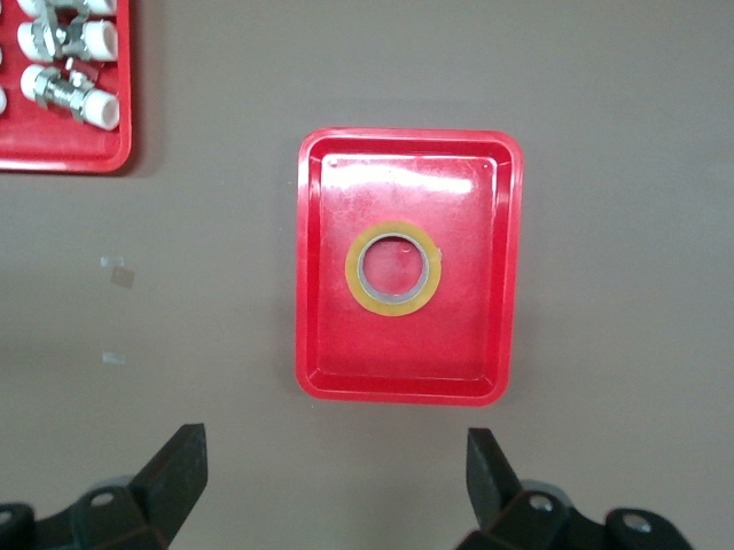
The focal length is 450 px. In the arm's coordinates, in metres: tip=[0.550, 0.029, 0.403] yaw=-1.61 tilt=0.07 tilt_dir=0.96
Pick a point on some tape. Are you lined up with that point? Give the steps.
Tape: pixel (379, 303)
Spot straight below the gripper: (376, 300)
Gap right in the picture ~ 0.003 m
Gap up in the picture ~ -0.002 m
Picture right, in the arm's axes = (cos(yaw), sin(yaw)) = (cos(-1.61), sin(-1.61)) = (-0.039, -0.999)
Picture up, in the arm's axes = (-sin(yaw), cos(yaw)) = (0.999, -0.039)
Move = gap right * picture right + gap up * picture up = 0.003 * (-0.039, -0.999) + (-0.002) * (0.999, -0.039) = (-0.002, -0.003) m
Goal = tip + move = (0.550, 0.029) + (-0.002, -0.003) = (0.548, 0.026) m
Length of the move = sqrt((-0.002)**2 + (-0.003)**2) = 0.004 m
Lined up (within 0.02 m)? 0.004 < 0.02, so yes
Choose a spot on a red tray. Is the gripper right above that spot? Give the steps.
Red tray: pixel (450, 183)
Spot straight below the gripper: (376, 300)
Gap right in the picture ~ 0.091 m
Gap up in the picture ~ 0.144 m
Picture right, in the arm's axes = (cos(yaw), sin(yaw)) = (cos(-1.61), sin(-1.61)) = (-0.039, -0.999)
Picture up, in the arm's axes = (-sin(yaw), cos(yaw)) = (0.999, -0.039)
Move = gap right * picture right + gap up * picture up = 0.091 * (-0.039, -0.999) + 0.144 * (0.999, -0.039) = (0.140, -0.097) m
Goal = tip + move = (0.550, 0.029) + (0.140, -0.097) = (0.690, -0.068) m
Length of the move = sqrt(0.140**2 + (-0.097)**2) = 0.170 m
Lined up (within 0.02 m)? 0.170 >= 0.02, so no
